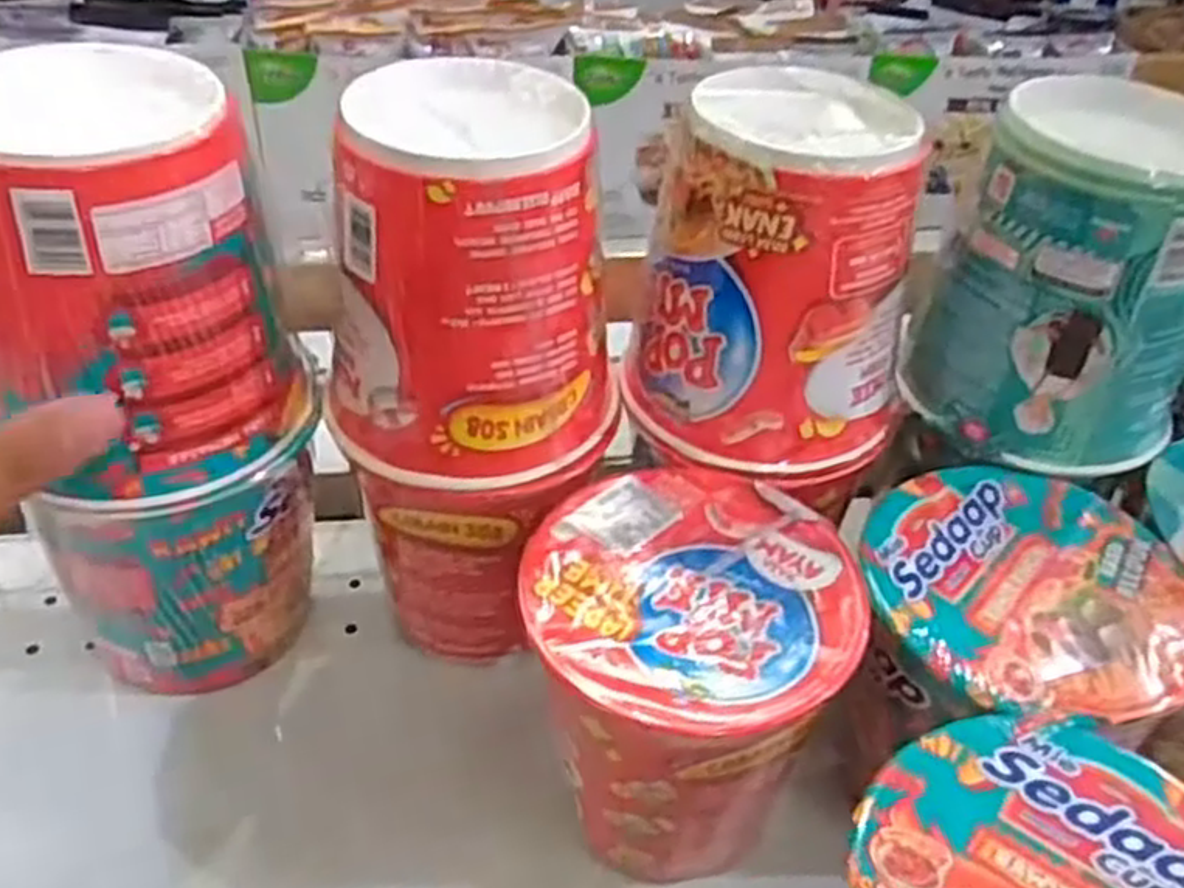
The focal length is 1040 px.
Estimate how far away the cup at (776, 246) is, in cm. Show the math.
Opposite edges: (807, 68), (748, 473)
Actual size ≈ 14.0 cm
Size in pixels = √((807 - 748)² + (473 - 68)²) = 409 px
Distance from the camera = focal length × actual size / size in pixels = 1040 × 14.0 / 409 = 35.6 cm
